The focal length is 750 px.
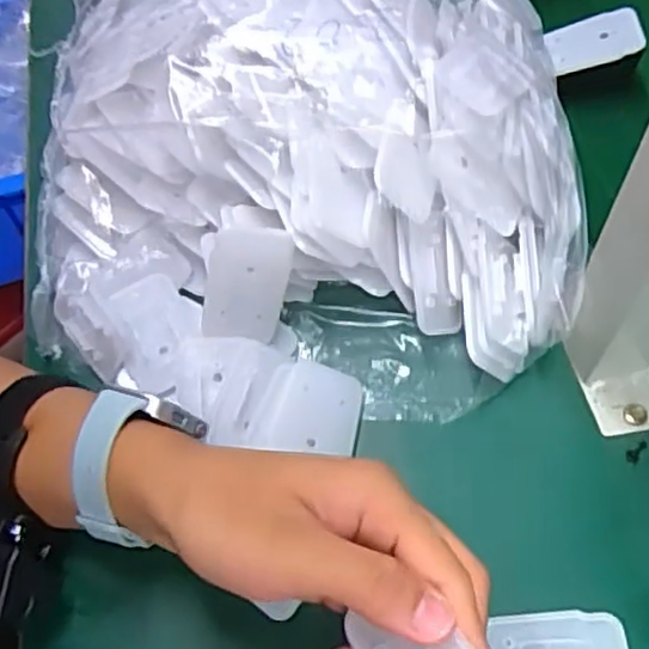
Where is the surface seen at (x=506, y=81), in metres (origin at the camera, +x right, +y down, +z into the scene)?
(0.097, -0.130, 0.405)

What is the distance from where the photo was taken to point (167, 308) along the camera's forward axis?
0.429 meters

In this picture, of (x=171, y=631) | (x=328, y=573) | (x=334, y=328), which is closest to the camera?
(x=328, y=573)

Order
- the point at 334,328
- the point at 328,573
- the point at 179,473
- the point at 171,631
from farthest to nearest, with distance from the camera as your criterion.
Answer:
the point at 334,328, the point at 171,631, the point at 179,473, the point at 328,573

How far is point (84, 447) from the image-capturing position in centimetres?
31.8

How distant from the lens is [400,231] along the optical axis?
0.402 meters

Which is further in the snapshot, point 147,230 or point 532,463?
point 147,230

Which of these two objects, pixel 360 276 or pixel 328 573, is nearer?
pixel 328 573

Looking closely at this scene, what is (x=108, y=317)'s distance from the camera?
42.1 centimetres

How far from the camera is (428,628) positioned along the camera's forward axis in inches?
9.74

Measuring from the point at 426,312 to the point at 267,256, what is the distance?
0.092 metres

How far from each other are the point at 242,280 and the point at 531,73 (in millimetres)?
200

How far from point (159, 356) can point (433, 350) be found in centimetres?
15.4

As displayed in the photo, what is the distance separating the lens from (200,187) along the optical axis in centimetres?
43.6

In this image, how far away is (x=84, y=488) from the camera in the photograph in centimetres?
31.9

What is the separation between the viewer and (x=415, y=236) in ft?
1.318

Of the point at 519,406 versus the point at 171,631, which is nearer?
the point at 171,631

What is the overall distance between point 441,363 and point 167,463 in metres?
0.180

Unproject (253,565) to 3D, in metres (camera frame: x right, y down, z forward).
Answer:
(-0.024, 0.083, 0.259)

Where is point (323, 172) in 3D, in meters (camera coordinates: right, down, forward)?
(-0.001, -0.084, 0.414)

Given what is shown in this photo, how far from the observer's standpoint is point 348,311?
0.442m

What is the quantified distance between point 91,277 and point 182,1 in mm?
185
